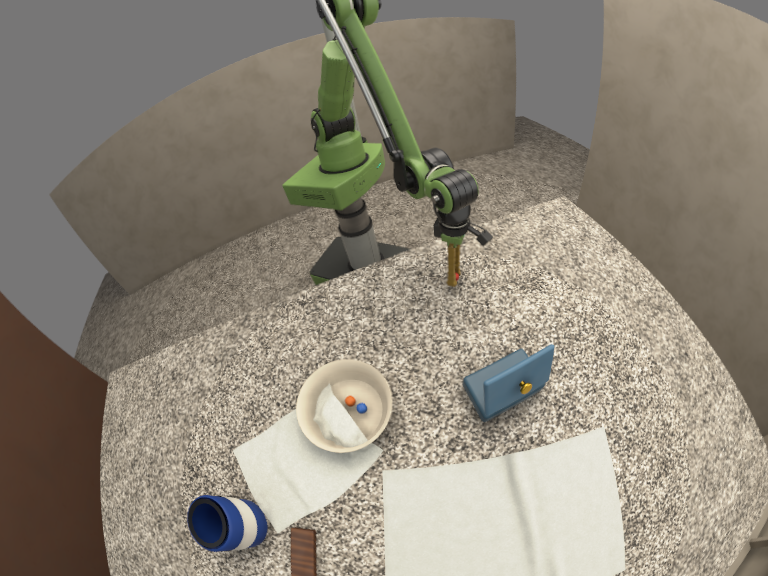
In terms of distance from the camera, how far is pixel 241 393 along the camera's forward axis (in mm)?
635

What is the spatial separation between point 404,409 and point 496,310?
1.065 feet

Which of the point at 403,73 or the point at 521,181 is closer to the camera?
the point at 403,73

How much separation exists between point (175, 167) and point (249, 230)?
34.99 inches

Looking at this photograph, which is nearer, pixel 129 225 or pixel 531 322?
pixel 531 322

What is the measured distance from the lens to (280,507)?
1.466ft

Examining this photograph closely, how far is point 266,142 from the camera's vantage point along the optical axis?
189.5cm

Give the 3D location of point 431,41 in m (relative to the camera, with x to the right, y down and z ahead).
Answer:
(0.374, -1.941, 1.677)

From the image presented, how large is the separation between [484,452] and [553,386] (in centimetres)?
20.6

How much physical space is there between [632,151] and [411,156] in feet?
5.27

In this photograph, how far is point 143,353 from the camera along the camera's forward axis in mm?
1687

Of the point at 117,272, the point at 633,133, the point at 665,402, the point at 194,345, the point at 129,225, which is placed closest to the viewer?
the point at 665,402

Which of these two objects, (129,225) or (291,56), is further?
(129,225)

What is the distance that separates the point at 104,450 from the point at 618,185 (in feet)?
9.29

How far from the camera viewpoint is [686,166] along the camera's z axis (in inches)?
31.65

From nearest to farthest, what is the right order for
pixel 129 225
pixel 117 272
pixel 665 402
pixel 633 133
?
pixel 665 402 → pixel 633 133 → pixel 129 225 → pixel 117 272

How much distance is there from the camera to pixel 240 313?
69.77 inches

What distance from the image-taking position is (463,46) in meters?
1.75

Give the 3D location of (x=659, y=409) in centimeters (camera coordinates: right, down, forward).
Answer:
(63.3, 27.9, 40.6)

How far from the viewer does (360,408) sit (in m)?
0.55

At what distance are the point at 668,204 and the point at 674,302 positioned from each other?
3.318 feet

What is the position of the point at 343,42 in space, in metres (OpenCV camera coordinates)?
(-0.080, -0.486, 0.425)

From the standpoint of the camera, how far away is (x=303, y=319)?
0.76 meters
